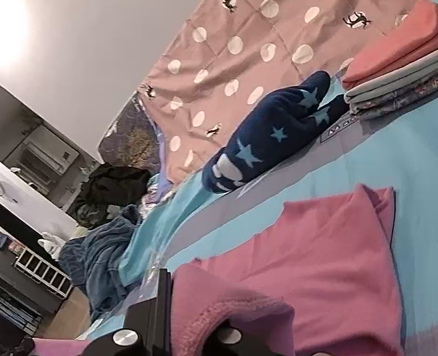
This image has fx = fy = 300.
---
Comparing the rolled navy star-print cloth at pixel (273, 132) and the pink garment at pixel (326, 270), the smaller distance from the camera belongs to the pink garment.
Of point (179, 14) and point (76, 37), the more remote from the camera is point (76, 37).
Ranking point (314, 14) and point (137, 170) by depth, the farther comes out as point (137, 170).
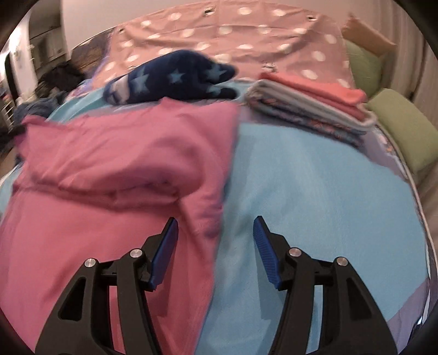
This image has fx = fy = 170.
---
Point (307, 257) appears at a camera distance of 6.8 centimetres.
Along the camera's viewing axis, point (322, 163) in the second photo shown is 16.7 centimetres out.
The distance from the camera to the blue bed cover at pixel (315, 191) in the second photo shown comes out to 14.2 centimetres.
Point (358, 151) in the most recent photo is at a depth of 19.8 centimetres.
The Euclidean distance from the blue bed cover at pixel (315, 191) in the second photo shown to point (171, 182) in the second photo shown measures 13.1 centimetres.
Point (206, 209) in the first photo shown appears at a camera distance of 66.8 centimetres.
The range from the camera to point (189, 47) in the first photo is 122.7 centimetres.
